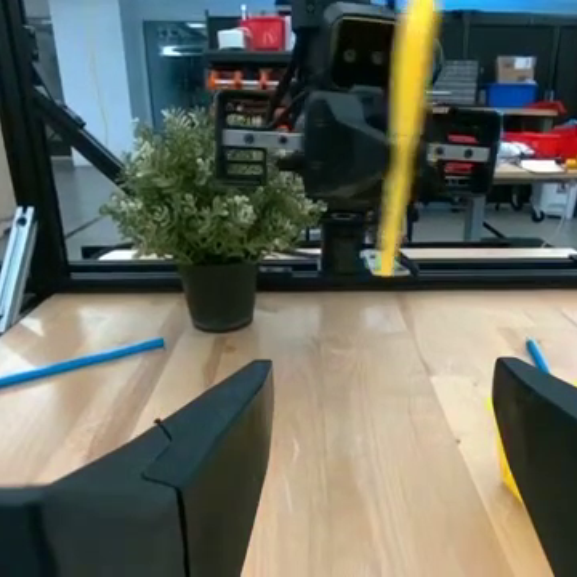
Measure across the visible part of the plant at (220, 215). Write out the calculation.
True size: about 15.4 cm
Opposite edges: (132, 152), (271, 252)
Size in the image = sqrt((271 - 132)^2 + (252 - 152)^2) = 171 px
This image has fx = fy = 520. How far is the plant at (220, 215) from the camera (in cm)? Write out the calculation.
Distance from the camera = focal length * true size / size in the image = 520 * 15.4 / 171 = 46.8 cm
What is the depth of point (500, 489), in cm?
32.5
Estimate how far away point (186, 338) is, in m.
0.519
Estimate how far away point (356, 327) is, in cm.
54.7
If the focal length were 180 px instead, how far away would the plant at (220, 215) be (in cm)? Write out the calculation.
Distance from the camera = focal length * true size / size in the image = 180 * 15.4 / 171 = 16.2 cm
